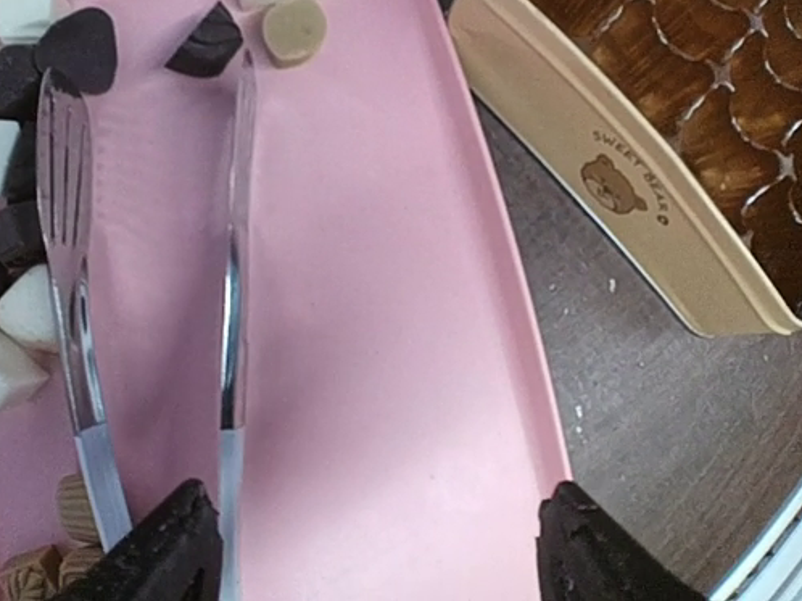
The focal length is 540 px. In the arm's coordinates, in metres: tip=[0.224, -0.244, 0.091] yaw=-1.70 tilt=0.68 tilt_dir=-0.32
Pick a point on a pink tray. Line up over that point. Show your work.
Pink tray: pixel (408, 453)
Going straight down, the gripper lands at: (342, 449)
Gap right in the picture ≈ 0.022 m
Gap up in the picture ≈ -0.002 m
Picture right, in the arm's axes = (cos(yaw), sin(yaw)) = (cos(-1.70), sin(-1.70)) = (-0.129, -0.992)
Picture up, in the arm's axes = (-sin(yaw), cos(yaw)) = (0.992, -0.129)
Move = gap right × picture right + gap up × picture up = 0.022 × (-0.129, -0.992) + (-0.002) × (0.992, -0.129) = (-0.005, -0.022) m
Target = tip + move = (0.224, -0.244) + (-0.005, -0.022) = (0.219, -0.266) m
Distance to move = √((-0.005)² + (-0.022)²) = 0.023 m
Lined up to begin with (within 0.02 m)? 0.023 ≥ 0.02, so no
